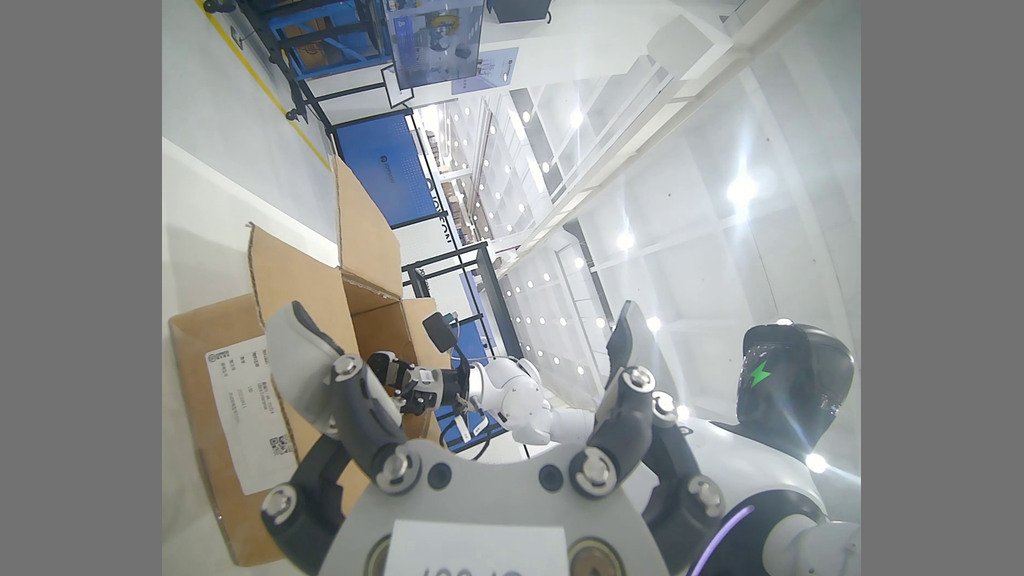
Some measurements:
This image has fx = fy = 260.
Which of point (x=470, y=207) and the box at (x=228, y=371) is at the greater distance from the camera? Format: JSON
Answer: {"result": "point (x=470, y=207)"}
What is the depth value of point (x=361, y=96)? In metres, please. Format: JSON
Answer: {"result_m": 2.90}
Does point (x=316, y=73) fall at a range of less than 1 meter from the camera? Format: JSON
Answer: {"result": false}
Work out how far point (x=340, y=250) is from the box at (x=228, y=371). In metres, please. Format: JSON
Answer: {"result_m": 0.13}
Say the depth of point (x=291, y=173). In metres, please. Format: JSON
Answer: {"result_m": 1.93}
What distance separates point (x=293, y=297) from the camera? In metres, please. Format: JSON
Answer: {"result_m": 0.17}
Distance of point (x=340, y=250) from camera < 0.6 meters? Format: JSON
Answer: {"result": true}
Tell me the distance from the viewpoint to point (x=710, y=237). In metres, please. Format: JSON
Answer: {"result_m": 4.08}
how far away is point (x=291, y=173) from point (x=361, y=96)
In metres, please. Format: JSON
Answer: {"result_m": 1.67}
